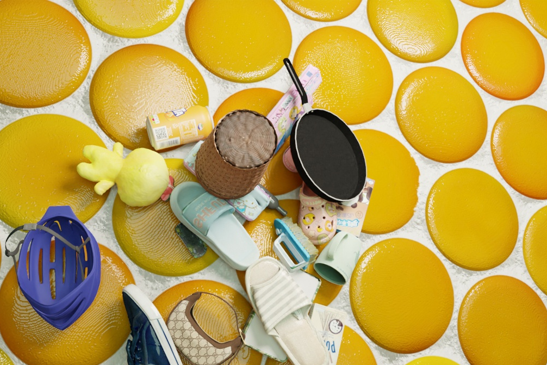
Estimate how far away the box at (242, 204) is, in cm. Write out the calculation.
Opposite edges: (191, 149), (263, 210)
Real span ≈ 21.3 cm
Span in pixels = √((263 − 191)² + (210 − 149)²) = 94 px
Focal length ≈ 500 px
Distance from the camera = focal length × real span / span in pixels = 500 × 21.3 / 94 = 113.3 cm
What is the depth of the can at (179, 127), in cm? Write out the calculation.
Opposite edges: (148, 135), (212, 119)
Real span ≈ 15.0 cm
Span in pixels = √((212 − 148)² + (135 − 119)²) = 66 px
Distance from the camera = focal length × real span / span in pixels = 500 × 15.0 / 66 = 113.6 cm
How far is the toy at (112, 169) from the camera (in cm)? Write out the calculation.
Opposite edges: (82, 150), (168, 182)
Real span ≈ 19.9 cm
Span in pixels = √((168 − 82)² + (182 − 150)²) = 92 px
Distance from the camera = focal length × real span / span in pixels = 500 × 19.9 / 92 = 108.2 cm
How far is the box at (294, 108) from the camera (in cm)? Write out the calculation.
Opposite edges: (321, 76), (274, 153)
Real span ≈ 21.6 cm
Span in pixels = √((321 − 274)² + (153 − 76)²) = 90 px
Distance from the camera = focal length × real span / span in pixels = 500 × 21.6 / 90 = 120.0 cm
